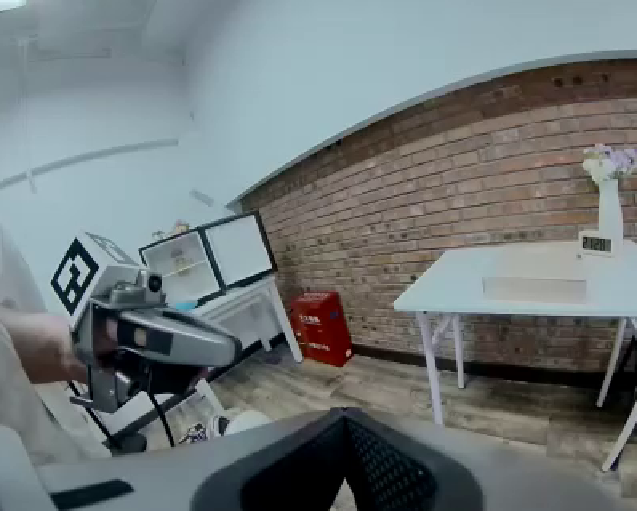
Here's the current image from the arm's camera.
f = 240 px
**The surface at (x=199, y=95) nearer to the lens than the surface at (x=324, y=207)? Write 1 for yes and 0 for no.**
0

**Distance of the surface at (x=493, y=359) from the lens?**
I'd say 1.05 m.

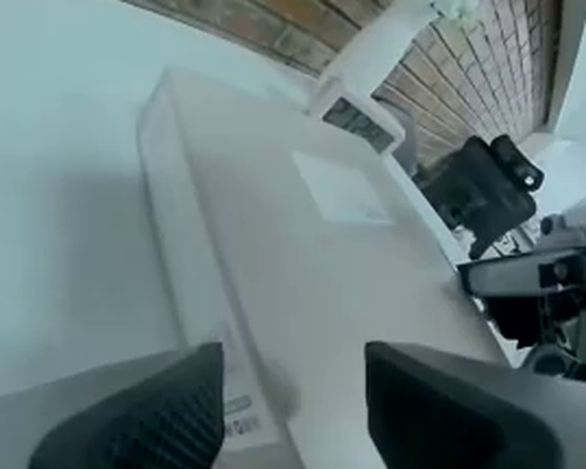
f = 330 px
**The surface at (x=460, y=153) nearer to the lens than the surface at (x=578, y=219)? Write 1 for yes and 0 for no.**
0

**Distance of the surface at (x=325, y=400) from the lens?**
I'd say 0.12 m.

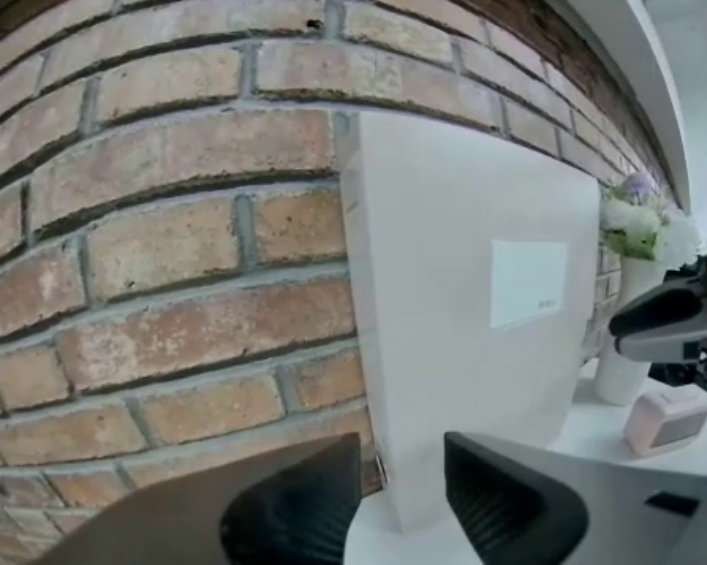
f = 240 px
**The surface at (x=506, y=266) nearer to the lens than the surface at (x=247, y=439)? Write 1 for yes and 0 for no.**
1

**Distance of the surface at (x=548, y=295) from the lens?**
I'd say 0.15 m.

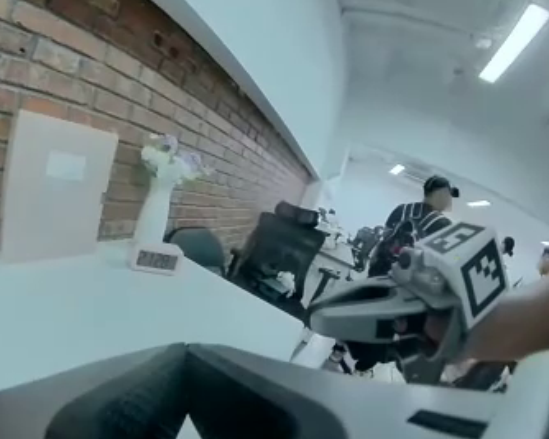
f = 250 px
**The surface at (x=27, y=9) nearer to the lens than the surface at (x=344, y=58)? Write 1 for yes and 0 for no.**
1

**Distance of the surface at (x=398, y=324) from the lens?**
I'd say 0.22 m.

